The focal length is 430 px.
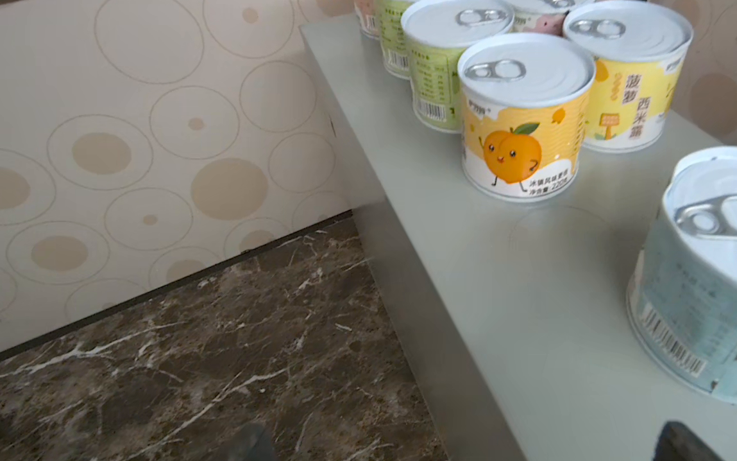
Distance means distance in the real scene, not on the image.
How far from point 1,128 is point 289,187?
1.079 feet

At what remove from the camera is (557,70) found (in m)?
0.22

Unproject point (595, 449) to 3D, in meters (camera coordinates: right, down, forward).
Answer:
(0.086, 0.077, 0.152)

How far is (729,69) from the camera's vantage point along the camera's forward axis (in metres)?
0.59

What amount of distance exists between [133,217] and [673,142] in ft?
2.27

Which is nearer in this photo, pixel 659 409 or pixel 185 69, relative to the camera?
pixel 659 409

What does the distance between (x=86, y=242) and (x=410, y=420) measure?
0.51 metres

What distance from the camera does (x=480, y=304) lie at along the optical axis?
203 millimetres

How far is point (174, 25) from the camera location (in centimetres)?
55.8

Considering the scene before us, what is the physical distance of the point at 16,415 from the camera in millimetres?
659

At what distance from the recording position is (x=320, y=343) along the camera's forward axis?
0.62 metres

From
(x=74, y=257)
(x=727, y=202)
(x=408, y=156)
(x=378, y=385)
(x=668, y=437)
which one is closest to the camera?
(x=668, y=437)

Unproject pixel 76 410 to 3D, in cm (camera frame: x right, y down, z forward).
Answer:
(-35.1, 20.7, 64.4)

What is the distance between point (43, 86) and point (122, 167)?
12.0 centimetres

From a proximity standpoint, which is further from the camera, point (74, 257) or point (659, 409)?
point (74, 257)

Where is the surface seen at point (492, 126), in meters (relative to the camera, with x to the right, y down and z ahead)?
(0.065, -0.051, 0.214)

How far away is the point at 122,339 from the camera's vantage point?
0.70 metres

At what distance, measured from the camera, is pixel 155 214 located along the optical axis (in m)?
0.71

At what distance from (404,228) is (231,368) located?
0.46m

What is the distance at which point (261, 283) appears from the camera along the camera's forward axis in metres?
0.71

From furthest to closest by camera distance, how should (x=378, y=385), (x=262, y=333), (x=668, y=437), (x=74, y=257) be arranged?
(x=74, y=257), (x=262, y=333), (x=378, y=385), (x=668, y=437)

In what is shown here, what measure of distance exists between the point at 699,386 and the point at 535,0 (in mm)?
243

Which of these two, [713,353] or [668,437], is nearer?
[668,437]
